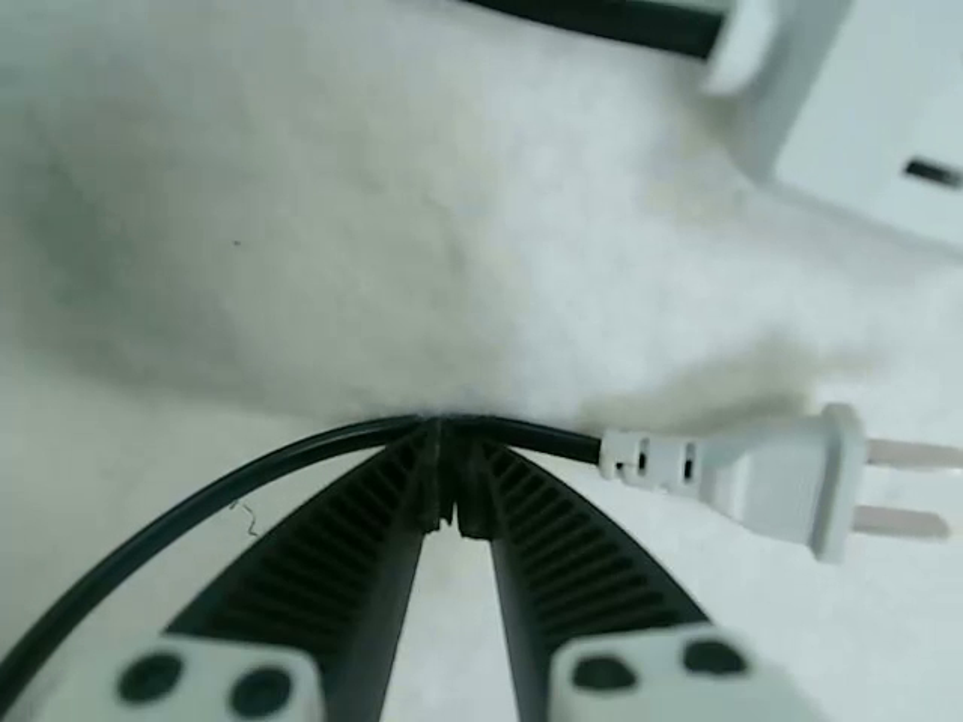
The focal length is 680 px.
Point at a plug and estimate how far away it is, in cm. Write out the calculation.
Pixel: (784, 477)
Edge pixels: (758, 533), (802, 417)
Span in pixels = √((802 - 758)² + (533 - 417)²) = 124 px
True span ≈ 2.4 cm
Depth = focal length × true span / span in pixels = 680 × 2.4 / 124 = 13.2 cm
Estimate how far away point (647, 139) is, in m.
0.118
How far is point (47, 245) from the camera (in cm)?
12.9
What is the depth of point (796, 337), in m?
0.136
